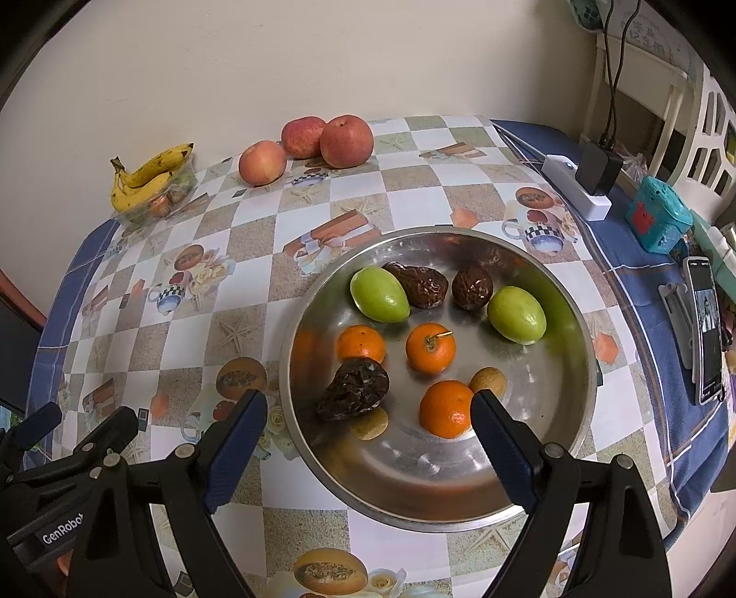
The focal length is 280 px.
Comparing pixel x=516, y=399 and pixel x=418, y=492, the smaller distance from the camera belongs to pixel x=418, y=492.
The distance between the lens and pixel x=503, y=305 is 19.1 cm.
The estimated depth of pixel x=542, y=465 from the camera is 6.1 cm.
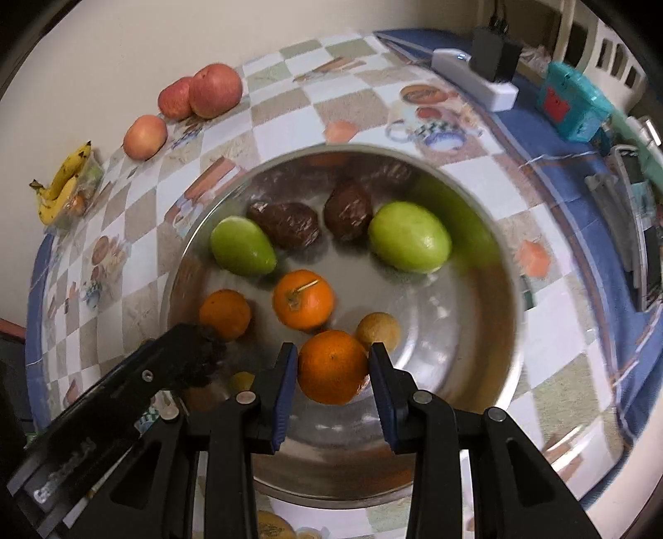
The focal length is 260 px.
Comparing pixel x=416, y=268 and pixel x=136, y=391, the smaller distance from the camera belongs to pixel x=136, y=391.
The distance between the lens and pixel x=543, y=348 is 12.7 cm.
The estimated depth of pixel x=226, y=389 from the camera is 15.8 cm.
